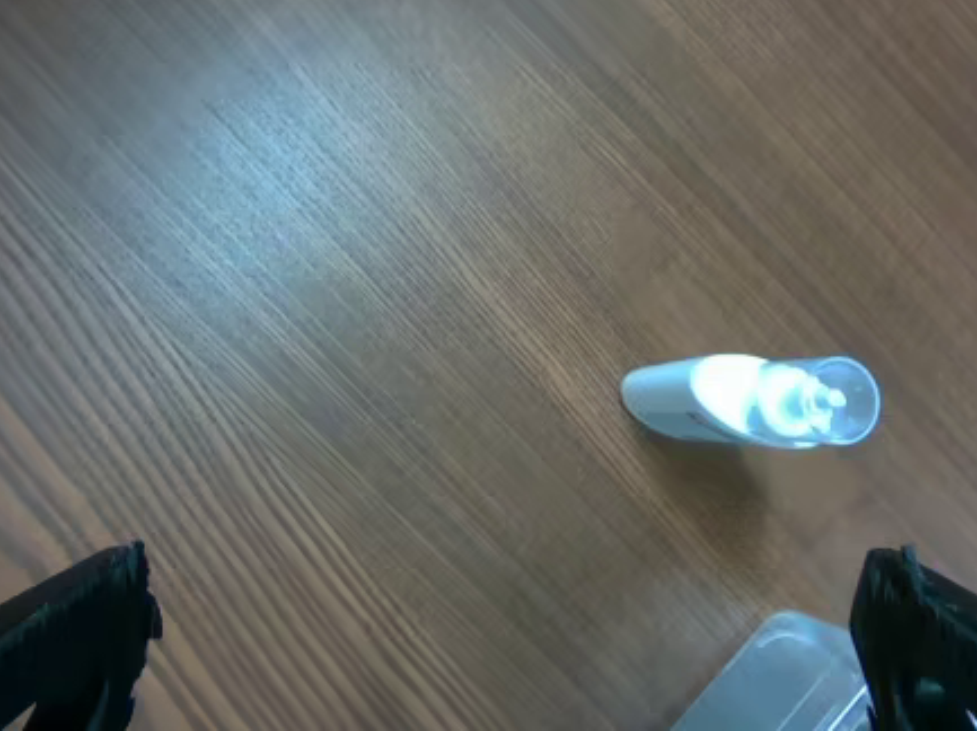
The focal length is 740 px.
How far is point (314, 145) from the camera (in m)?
0.36
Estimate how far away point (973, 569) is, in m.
0.40
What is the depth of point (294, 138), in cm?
35.9
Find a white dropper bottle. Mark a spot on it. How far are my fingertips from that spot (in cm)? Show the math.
Where the fingertips would meet: pixel (500, 584), depth ≈ 9.5 cm
White dropper bottle: pixel (727, 395), depth ≈ 28.2 cm
Forward = object depth - fingertip depth = 28.2 - 9.5 = 18.7 cm
Right of the fingertips ≈ 8.5 cm
Down from the fingertips ≈ -0.7 cm
Straight-line distance = √(forward² + right² + down²) = √(18.7² + 8.5² + (-0.7)²) = 20.6 cm
